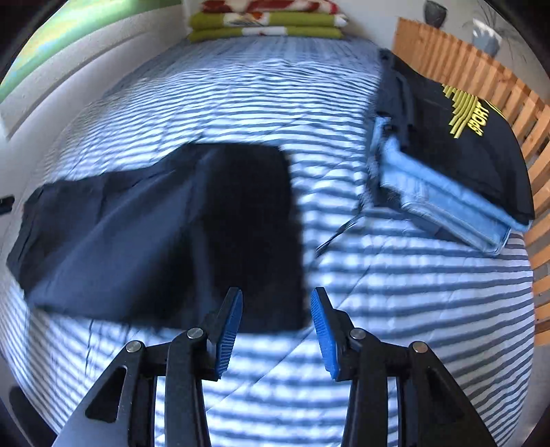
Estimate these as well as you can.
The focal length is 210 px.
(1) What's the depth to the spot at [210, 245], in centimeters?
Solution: The camera is 20.5 centimeters from the spot at [210, 245].
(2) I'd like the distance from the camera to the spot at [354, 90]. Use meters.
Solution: The camera is 0.390 meters from the spot at [354, 90].
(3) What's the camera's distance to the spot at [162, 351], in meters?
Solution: Close to 0.067 meters.
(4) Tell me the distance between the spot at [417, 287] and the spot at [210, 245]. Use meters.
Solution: They're about 0.224 meters apart.
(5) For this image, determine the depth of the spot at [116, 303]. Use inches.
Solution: 6.6 inches, roughly.
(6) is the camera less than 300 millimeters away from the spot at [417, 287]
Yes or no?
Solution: Yes.
